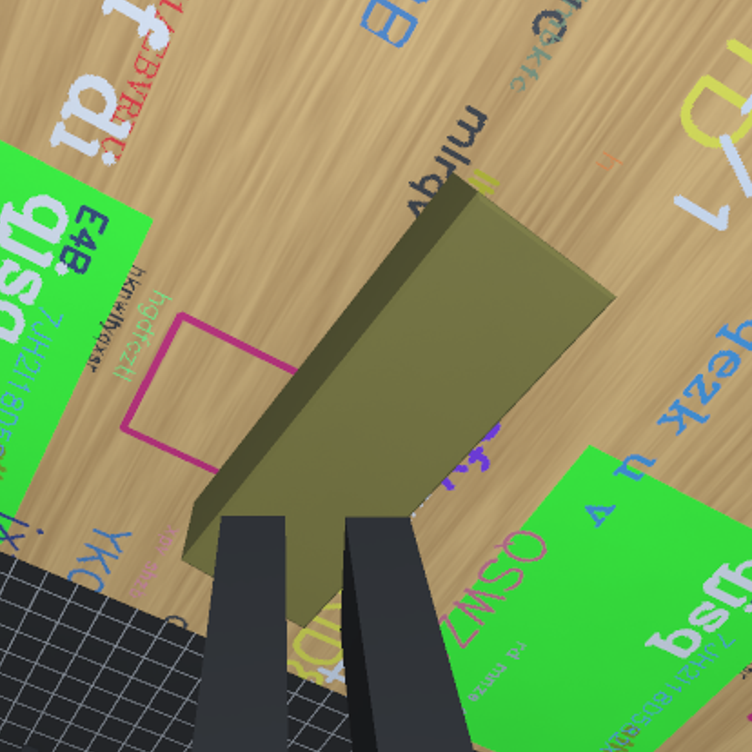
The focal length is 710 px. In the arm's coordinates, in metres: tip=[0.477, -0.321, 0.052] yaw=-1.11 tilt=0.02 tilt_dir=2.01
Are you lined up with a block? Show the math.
Block: at (400, 387)
Where the gripper would land: (305, 325)
Offset right in the image ≈ 0.021 m
Offset up in the image ≈ -0.004 m
Image right, in the arm's axes = (cos(yaw), sin(yaw)) = (cos(-1.11), sin(-1.11)) = (0.445, -0.896)
Image up, in the arm's axes = (-sin(yaw), cos(yaw)) = (0.896, 0.445)
Move = offset right × image right + offset up × image up = 0.021 × (0.445, -0.896) + (-0.004) × (0.896, 0.445) = (0.006, -0.021) m
Target = tip + move = (0.477, -0.321) + (0.006, -0.021) = (0.483, -0.342) m
Length of the move = √(0.006² + (-0.021)²) = 0.022 m
Lined up (within 0.02 m)? 0.022 ≥ 0.02, so no
